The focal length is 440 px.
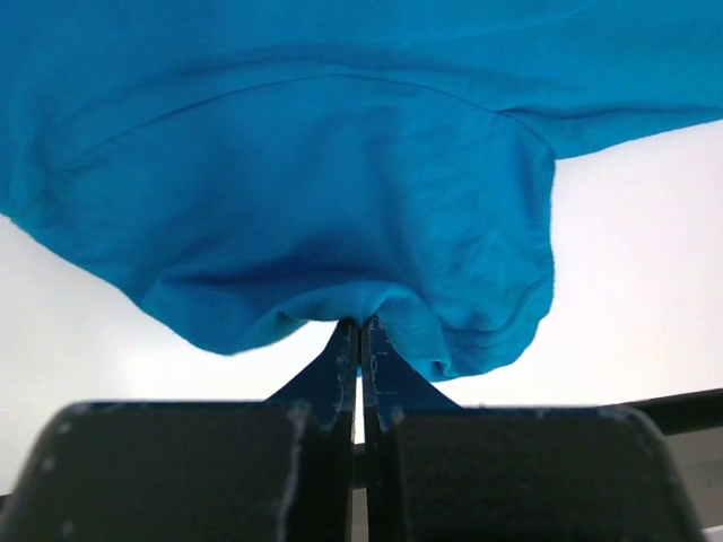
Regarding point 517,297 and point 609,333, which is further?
point 609,333

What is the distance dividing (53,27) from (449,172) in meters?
0.128

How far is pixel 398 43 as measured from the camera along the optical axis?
14.0cm

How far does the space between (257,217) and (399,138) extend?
0.191 feet

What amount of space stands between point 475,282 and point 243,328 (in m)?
0.092

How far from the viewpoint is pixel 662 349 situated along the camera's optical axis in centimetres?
23.9

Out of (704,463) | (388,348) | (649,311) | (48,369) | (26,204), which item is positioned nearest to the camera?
(388,348)

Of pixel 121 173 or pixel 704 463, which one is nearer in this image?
pixel 121 173

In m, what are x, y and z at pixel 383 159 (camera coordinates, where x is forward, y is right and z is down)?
(0.157, 0.006, -0.041)

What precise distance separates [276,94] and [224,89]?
0.053 ft

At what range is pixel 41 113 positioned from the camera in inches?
5.24

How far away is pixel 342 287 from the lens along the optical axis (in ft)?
0.538

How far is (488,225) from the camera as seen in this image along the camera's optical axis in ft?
0.568

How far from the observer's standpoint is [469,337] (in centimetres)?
18.7

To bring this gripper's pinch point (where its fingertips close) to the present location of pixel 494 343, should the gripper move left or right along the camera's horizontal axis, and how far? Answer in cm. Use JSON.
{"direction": "right", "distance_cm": 5.6}

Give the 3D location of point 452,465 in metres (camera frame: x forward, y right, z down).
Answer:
(0.032, 0.006, 0.014)

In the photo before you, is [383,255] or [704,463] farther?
[704,463]

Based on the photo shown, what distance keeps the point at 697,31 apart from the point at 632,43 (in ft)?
0.078

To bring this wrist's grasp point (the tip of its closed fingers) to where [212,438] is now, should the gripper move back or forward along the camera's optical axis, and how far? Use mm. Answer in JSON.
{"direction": "back", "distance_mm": 116}

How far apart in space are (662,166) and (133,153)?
0.668 feet

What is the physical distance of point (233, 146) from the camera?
149 millimetres

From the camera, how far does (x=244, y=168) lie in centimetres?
15.3

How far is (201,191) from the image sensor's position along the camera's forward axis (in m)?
0.154

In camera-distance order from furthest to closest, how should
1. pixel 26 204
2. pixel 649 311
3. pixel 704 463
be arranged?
pixel 704 463, pixel 649 311, pixel 26 204

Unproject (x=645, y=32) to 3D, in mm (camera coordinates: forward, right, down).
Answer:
(151, 97, -84)

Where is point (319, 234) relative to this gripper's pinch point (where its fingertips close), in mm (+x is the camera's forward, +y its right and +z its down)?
(19, -16, -33)

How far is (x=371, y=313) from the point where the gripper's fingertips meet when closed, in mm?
10
